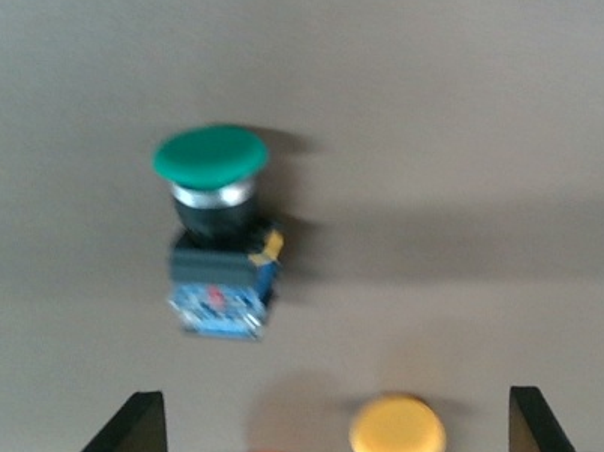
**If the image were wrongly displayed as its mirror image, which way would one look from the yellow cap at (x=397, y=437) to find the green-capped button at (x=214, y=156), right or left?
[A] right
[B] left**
[A]

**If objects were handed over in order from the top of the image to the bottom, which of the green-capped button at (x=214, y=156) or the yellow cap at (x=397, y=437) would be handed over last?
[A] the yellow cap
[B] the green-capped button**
[A]

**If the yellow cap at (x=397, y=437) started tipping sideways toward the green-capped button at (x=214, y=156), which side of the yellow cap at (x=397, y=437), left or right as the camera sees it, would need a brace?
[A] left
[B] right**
[A]

